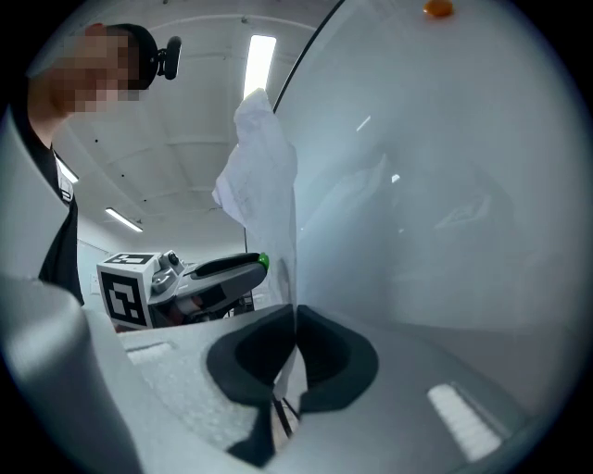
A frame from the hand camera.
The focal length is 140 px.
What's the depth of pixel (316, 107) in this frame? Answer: 0.167 m
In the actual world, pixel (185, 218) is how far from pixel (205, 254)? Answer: 1.308 m
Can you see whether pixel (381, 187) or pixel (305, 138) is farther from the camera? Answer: pixel (305, 138)
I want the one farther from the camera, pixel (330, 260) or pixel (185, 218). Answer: pixel (185, 218)
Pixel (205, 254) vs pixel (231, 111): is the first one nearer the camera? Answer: no
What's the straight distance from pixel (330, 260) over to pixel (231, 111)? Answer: 2.816 m
